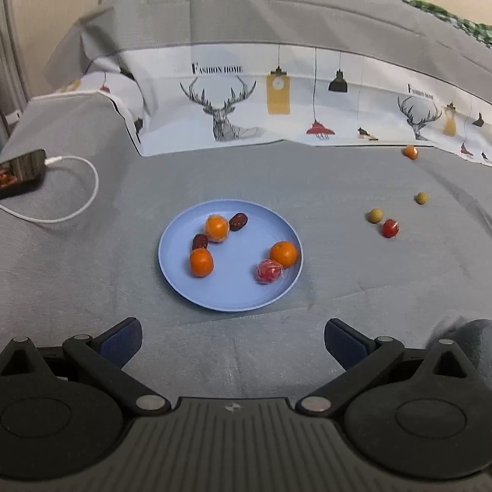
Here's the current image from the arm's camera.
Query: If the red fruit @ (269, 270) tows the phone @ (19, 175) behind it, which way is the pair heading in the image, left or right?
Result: right
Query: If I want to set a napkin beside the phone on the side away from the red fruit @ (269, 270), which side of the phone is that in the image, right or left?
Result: left
